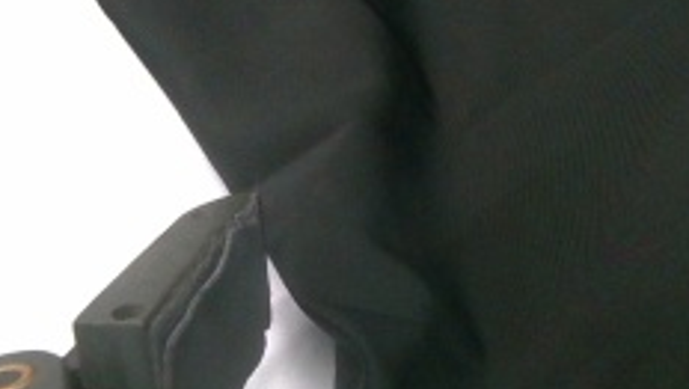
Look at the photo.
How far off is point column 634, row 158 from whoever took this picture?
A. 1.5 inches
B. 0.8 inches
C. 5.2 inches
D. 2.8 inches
C
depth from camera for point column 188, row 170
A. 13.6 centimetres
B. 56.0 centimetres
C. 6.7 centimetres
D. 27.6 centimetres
A
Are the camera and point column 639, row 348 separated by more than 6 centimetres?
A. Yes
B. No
A
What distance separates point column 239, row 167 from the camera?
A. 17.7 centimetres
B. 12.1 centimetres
B
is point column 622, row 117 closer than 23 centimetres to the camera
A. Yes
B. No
A
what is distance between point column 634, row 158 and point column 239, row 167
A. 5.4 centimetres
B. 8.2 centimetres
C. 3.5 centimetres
B
